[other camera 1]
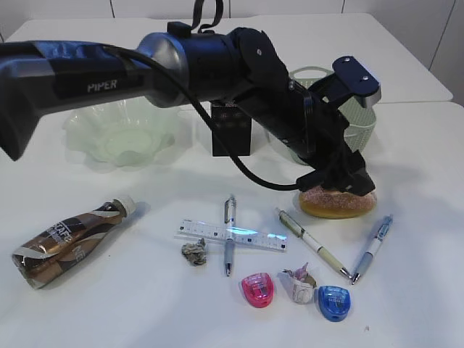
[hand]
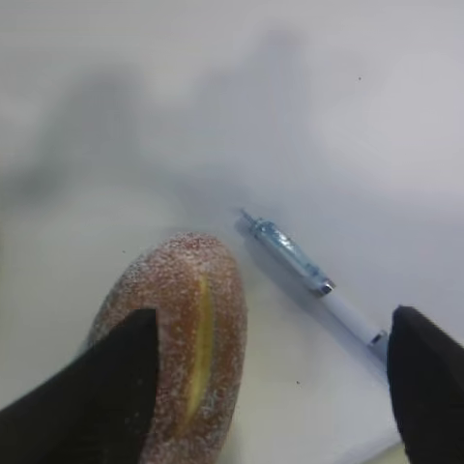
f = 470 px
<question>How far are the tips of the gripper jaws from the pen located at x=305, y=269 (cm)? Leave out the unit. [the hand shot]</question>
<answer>12.0</answer>
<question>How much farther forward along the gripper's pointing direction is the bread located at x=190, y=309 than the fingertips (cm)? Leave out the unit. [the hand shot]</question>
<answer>5.3</answer>
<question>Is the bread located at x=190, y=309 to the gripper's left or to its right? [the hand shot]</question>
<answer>left</answer>
